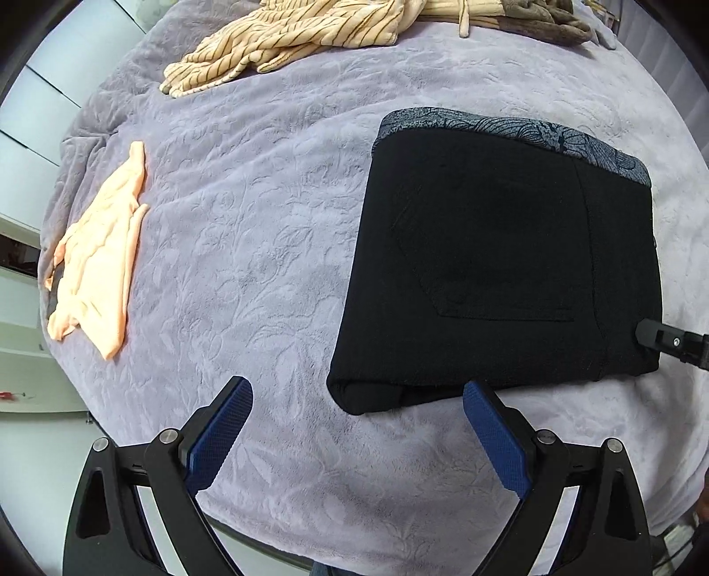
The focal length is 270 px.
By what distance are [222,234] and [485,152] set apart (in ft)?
0.708

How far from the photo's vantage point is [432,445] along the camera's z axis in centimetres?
14.4

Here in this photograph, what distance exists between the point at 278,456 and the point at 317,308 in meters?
0.110

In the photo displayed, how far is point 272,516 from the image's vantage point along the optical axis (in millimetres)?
150

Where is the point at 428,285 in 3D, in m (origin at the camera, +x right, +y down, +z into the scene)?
(0.039, -0.008, 0.144)

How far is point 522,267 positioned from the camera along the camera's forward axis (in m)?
0.135

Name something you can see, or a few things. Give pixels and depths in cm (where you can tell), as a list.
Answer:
- peach garment (99,271)
- black pants (496,266): 13.9 cm
- lilac blanket (248,220): 20.9 cm
- striped cream garment (292,40)

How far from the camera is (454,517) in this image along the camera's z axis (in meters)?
0.126

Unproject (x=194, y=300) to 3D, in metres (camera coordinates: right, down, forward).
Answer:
(-0.139, 0.000, 0.204)

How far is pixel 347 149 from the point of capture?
19.8 centimetres

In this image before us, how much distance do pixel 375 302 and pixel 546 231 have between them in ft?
0.377

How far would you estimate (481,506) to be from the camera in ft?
0.406

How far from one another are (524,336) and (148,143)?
49.9 cm

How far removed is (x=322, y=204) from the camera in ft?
0.642

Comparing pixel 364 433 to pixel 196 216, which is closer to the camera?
pixel 364 433

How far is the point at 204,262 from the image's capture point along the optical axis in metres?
0.210
